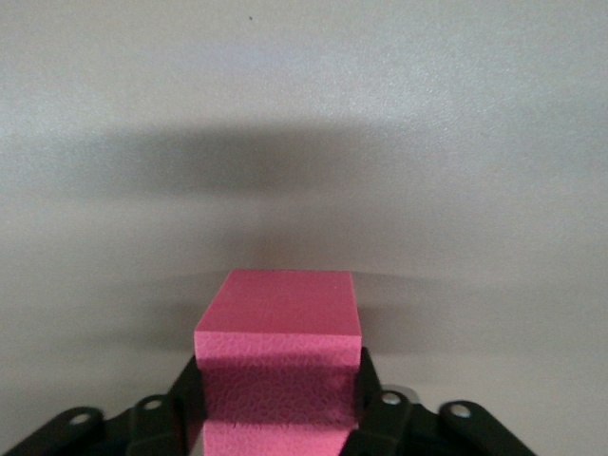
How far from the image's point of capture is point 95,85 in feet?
0.537

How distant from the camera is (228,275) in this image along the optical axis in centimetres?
18.4

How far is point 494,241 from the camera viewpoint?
0.173 metres

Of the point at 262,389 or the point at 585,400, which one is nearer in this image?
the point at 262,389

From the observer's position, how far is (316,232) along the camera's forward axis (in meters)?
0.176

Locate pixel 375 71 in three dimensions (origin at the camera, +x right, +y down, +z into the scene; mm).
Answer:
(30, -68, 157)

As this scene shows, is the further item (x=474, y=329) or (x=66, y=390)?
(x=66, y=390)

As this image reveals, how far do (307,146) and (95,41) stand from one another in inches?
4.06

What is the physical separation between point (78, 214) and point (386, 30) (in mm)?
166

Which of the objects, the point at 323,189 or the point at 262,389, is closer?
the point at 262,389

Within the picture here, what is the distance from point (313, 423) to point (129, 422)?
6.6 cm

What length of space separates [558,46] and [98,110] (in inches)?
7.91

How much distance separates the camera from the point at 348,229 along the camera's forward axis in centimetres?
17.5

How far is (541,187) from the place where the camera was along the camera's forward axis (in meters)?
0.165

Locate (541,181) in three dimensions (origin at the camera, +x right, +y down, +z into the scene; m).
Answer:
(0.106, -0.022, 0.165)

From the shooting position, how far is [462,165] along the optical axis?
0.165 metres

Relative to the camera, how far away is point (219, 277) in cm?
18.5
